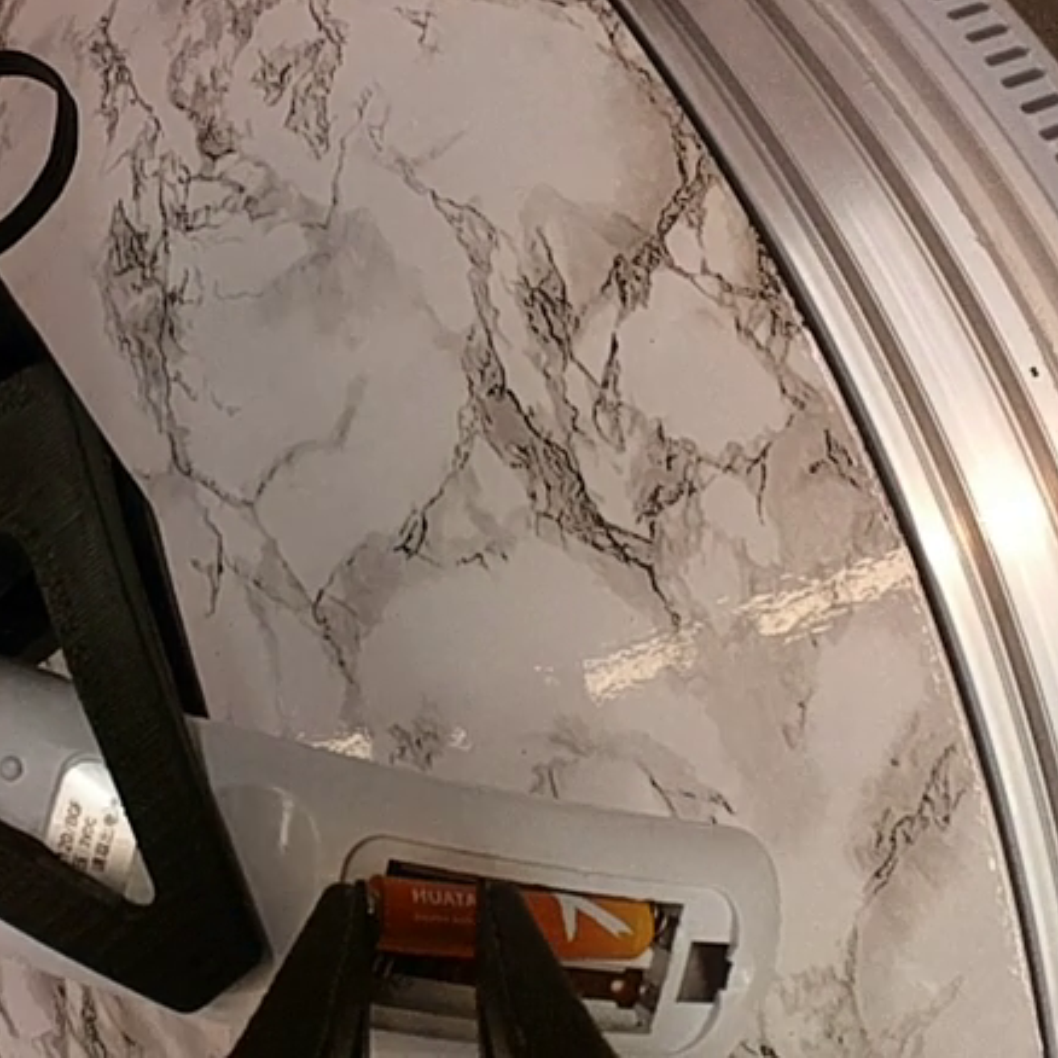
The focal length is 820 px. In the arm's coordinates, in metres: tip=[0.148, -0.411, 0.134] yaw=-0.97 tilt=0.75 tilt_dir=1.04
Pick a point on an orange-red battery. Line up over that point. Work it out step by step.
Orange-red battery: pixel (428, 919)
Going straight down, the gripper lands at: (423, 917)
Error right in the picture ≈ 0.001 m
Error up in the picture ≈ -0.001 m
Picture right, in the arm's axes = (cos(yaw), sin(yaw)) = (cos(-0.97), sin(-0.97)) = (0.565, -0.825)
Picture up, in the arm's axes = (-sin(yaw), cos(yaw)) = (0.825, 0.565)
Move = error right × picture right + error up × picture up = 0.001 × (0.565, -0.825) + (-0.001) × (0.825, 0.565) = (0.000, -0.001) m
Target = tip + move = (0.148, -0.411) + (0.000, -0.001) = (0.148, -0.412) m
Distance to move = √(0.000² + (-0.001)²) = 0.001 m
Lined up already (within 0.02 m)? 0.001 < 0.02, so yes
